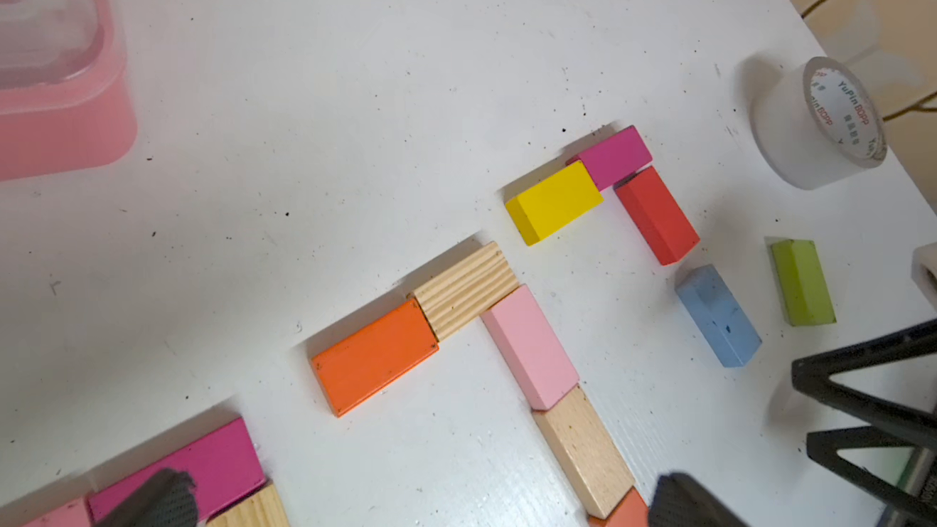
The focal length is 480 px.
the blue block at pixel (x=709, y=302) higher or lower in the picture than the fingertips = higher
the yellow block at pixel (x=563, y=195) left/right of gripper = right
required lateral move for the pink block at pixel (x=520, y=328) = right
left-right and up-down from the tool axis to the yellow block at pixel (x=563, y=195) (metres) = right by 0.087; down by 0.033
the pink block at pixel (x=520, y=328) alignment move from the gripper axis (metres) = right by 0.053; down by 0.079
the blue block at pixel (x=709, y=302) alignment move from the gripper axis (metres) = right by 0.192; down by 0.100
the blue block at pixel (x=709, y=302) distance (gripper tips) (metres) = 0.296
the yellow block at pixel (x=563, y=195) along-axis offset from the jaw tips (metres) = 0.216
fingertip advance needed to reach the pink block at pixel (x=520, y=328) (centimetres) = 15.0
